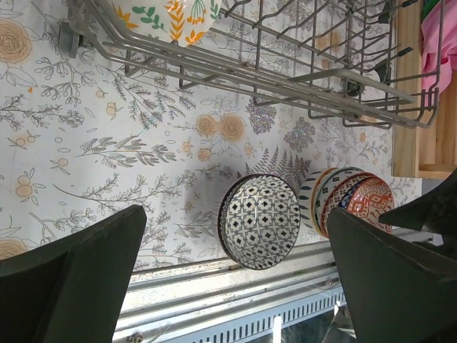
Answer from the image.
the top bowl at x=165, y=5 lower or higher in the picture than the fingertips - higher
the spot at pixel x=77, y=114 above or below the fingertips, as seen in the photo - above
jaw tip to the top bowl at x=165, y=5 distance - 19.6 cm
